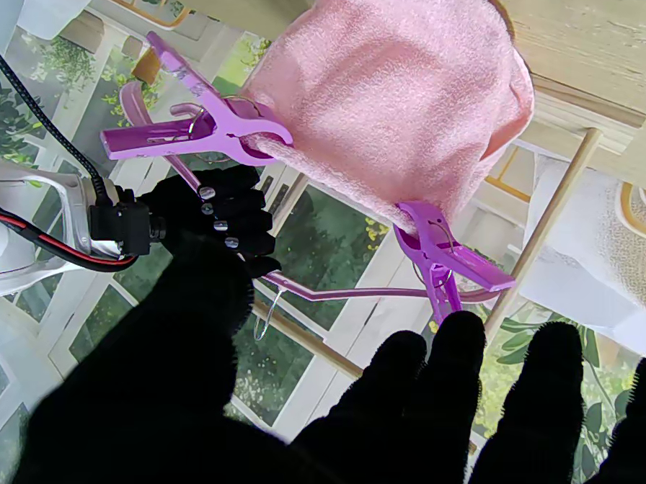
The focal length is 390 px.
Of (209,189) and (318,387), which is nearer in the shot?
(209,189)

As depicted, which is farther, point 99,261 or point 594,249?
point 594,249

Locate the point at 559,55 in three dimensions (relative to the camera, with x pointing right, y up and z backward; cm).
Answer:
(18.5, 14.7, -29.0)

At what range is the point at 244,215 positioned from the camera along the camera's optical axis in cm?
41.9

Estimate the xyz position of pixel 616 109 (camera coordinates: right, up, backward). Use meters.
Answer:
(0.252, 0.114, -0.310)

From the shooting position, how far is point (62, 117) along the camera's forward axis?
1.021m

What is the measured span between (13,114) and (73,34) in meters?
0.240

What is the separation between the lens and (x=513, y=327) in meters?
0.576

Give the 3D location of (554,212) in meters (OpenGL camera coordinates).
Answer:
(0.252, 0.032, -0.400)

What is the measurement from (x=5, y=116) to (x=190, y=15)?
53.0 cm

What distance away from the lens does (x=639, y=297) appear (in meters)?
0.500

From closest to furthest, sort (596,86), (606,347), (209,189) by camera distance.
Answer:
(596,86)
(209,189)
(606,347)

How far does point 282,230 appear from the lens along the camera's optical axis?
764mm

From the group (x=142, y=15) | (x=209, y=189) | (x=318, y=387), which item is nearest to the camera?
(x=209, y=189)

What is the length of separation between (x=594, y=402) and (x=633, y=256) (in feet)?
0.713

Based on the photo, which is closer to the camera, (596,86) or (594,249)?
(596,86)

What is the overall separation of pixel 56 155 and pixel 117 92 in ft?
0.696

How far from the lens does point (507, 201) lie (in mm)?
609

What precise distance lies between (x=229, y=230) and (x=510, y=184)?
452 millimetres

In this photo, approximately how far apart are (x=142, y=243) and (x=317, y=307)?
0.411 meters

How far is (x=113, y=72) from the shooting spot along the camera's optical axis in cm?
97.5

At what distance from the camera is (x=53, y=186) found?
1.137 feet

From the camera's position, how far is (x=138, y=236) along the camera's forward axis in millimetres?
343
